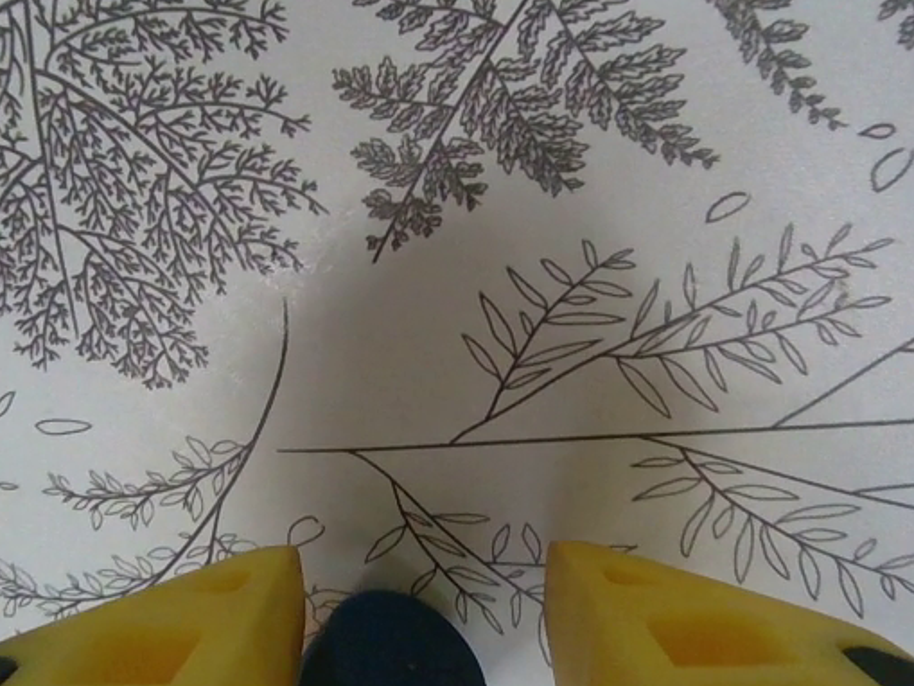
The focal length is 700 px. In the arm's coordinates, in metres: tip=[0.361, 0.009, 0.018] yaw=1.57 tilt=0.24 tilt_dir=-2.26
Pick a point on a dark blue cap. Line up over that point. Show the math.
Dark blue cap: at (390, 672)
Where the gripper would land: (432, 548)
Gap right in the image ≈ -0.004 m
Gap up in the image ≈ -0.010 m
Image right, in the arm's axes = (cos(yaw), sin(yaw)) = (cos(1.57), sin(1.57)) = (0.001, 1.000)
Image up, in the arm's axes = (-sin(yaw), cos(yaw)) = (-1.000, 0.001)
Move = gap right × image right + gap up × image up = -0.004 × (0.001, 1.000) + (-0.010) × (-1.000, 0.001) = (0.010, -0.004) m
New position = tip + move = (0.361, 0.009) + (0.010, -0.004) = (0.371, 0.005) m
Length of the move = √(0.010² + (-0.004)²) = 0.011 m
Lined up before the move (within 0.02 m)? 0.011 < 0.02, so yes
